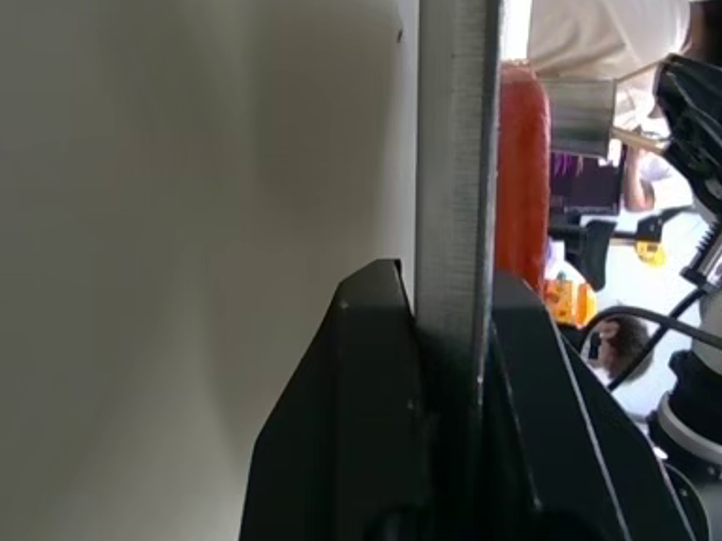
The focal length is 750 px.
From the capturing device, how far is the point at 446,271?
67mm

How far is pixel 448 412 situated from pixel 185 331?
6.0 cm

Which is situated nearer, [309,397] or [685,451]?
[309,397]

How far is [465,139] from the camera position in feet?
0.207

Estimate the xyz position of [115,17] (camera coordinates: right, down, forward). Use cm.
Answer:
(-3.2, -3.3, 9.3)

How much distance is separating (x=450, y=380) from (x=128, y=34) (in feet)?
0.207

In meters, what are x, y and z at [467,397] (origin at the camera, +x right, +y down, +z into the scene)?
(0.009, 0.011, 0.067)

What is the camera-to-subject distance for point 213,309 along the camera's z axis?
0.404 ft

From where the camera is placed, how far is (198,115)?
11.3 centimetres

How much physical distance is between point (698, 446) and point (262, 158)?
0.392 m

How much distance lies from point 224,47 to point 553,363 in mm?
77

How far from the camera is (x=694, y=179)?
14.11 inches

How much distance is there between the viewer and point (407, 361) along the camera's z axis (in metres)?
0.068

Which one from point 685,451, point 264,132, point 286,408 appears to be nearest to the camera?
point 286,408

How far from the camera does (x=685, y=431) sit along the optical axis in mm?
442

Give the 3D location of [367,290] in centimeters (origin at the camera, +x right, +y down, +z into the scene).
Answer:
(0.1, 0.2, 7.9)

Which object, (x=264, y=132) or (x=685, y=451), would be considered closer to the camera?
(x=264, y=132)

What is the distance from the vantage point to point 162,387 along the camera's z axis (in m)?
0.112

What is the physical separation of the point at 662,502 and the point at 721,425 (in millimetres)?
413

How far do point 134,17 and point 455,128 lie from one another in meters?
0.055

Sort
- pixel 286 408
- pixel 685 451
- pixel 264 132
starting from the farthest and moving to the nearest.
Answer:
1. pixel 685 451
2. pixel 264 132
3. pixel 286 408

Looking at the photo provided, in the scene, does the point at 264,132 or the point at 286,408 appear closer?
the point at 286,408

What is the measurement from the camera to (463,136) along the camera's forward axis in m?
0.063
